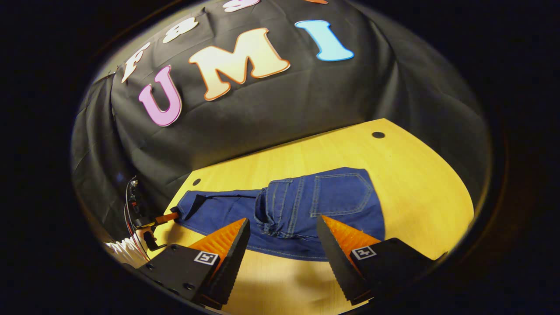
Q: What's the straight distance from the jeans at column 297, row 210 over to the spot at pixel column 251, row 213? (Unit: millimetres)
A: 131 millimetres.
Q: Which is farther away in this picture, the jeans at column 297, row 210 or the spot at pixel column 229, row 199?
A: The spot at pixel column 229, row 199.
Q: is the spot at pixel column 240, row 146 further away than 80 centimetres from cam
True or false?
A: False.
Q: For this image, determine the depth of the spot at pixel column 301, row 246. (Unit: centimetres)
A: 22.1 centimetres.
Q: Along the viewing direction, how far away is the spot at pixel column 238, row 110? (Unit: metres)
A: 0.488 metres.
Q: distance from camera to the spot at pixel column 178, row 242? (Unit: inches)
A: 11.3 inches.
